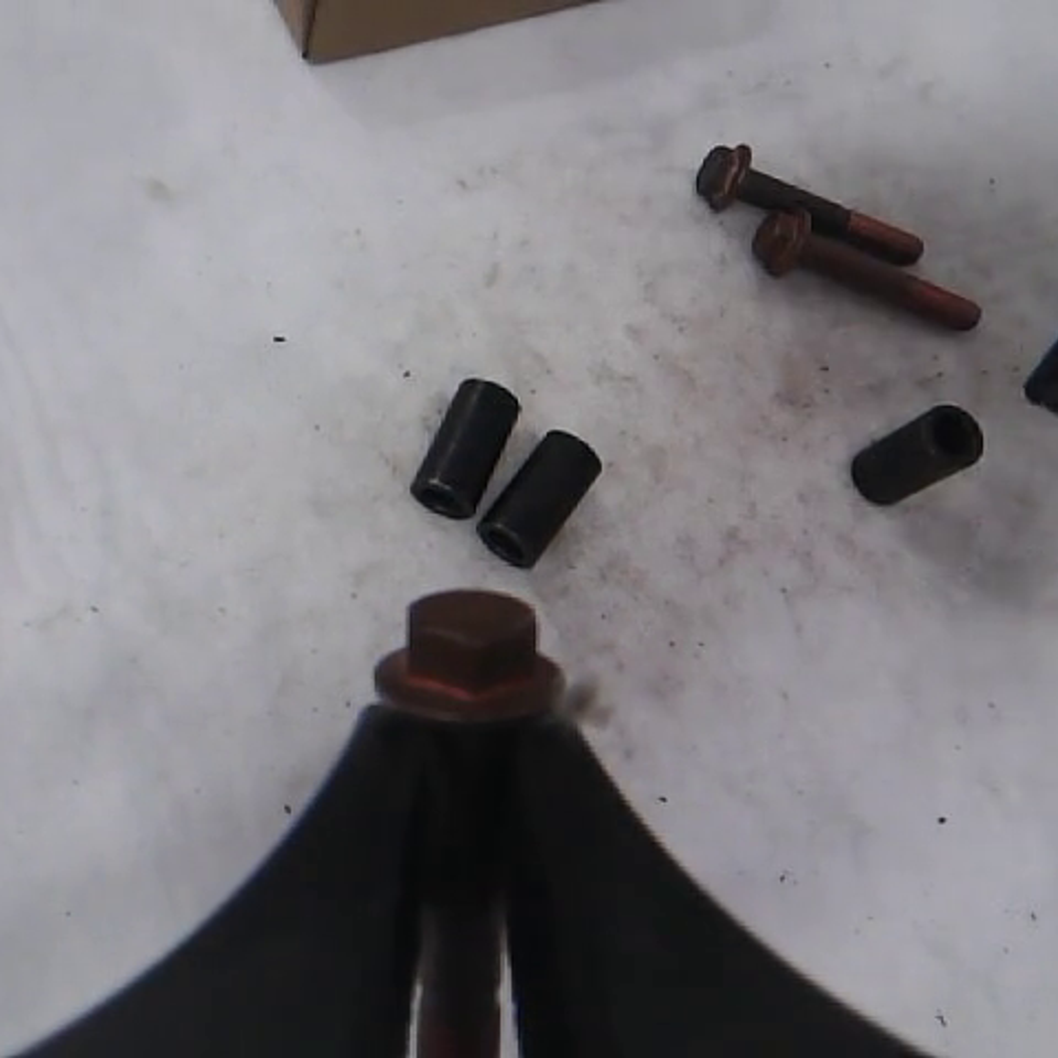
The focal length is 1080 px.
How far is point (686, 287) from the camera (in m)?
0.326
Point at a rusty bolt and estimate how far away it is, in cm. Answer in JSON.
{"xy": [472, 662], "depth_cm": 10.2}
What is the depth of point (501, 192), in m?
0.324
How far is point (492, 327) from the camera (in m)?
0.306
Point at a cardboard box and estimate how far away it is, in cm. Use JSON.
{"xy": [364, 34], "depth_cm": 32.1}
